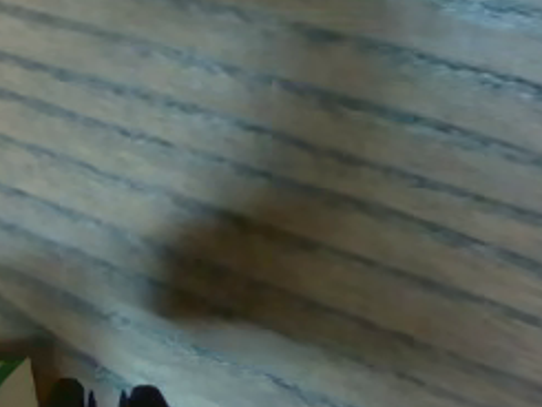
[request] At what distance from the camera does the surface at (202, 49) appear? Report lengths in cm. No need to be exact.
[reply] 10
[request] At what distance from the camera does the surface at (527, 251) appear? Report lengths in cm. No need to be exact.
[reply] 11
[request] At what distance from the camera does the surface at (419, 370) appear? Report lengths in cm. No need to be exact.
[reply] 12
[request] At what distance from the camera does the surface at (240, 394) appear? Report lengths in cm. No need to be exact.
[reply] 12
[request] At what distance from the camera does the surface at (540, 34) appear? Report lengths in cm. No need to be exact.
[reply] 10
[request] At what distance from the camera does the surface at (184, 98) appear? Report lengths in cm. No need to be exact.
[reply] 11
